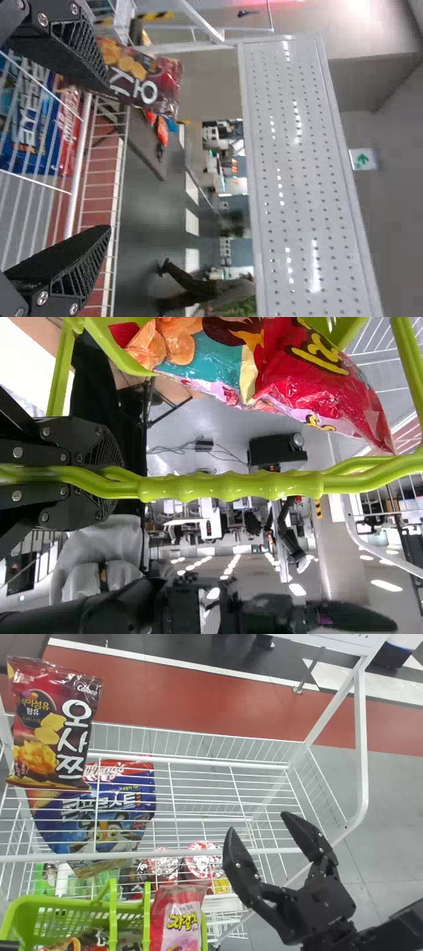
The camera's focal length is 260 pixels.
- distance from camera to the wall sign located at (363, 159), in millimetres? Format: JSON
- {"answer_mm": 2353}
- Tell me the distance from the viewpoint to the point at (340, 260). Use millimetres. Format: JSON
- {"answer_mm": 424}
- Let me know the depth of the point at (166, 88). Use millimetres. Format: JSON
- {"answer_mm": 562}
